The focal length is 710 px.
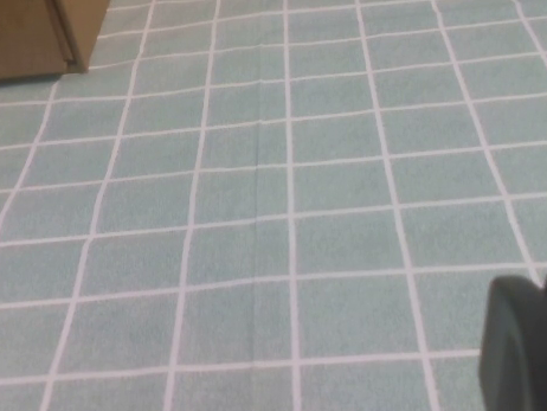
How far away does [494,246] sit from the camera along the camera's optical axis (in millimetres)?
299

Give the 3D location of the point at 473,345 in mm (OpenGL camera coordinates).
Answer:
(72, -51, -262)

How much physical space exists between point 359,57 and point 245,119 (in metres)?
0.086

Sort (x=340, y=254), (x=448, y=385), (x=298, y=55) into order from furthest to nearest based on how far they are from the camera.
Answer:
(x=298, y=55) → (x=340, y=254) → (x=448, y=385)

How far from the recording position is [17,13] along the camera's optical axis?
40.3cm

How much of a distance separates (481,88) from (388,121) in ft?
0.189

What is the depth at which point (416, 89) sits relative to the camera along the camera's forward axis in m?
0.394

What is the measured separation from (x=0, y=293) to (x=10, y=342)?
29mm

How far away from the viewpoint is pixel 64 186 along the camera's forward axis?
35.5 cm

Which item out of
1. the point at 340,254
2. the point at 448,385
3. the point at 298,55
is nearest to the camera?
the point at 448,385

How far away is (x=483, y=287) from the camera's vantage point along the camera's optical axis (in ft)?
0.928

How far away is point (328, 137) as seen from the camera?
1.207ft

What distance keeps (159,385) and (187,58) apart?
9.43 inches

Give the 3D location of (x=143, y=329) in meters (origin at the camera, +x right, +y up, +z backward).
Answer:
(-0.051, -0.049, -0.282)

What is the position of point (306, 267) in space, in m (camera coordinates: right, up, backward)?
(0.014, -0.026, -0.300)

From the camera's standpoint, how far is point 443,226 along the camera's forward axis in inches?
12.24

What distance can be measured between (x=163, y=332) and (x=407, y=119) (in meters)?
0.174

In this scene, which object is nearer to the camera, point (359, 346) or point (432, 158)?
point (359, 346)

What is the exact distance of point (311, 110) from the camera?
15.28 inches

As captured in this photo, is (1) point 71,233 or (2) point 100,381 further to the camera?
(1) point 71,233

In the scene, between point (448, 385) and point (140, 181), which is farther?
point (140, 181)

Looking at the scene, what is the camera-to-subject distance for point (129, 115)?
1.310ft

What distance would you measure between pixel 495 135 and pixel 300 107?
10.3 centimetres
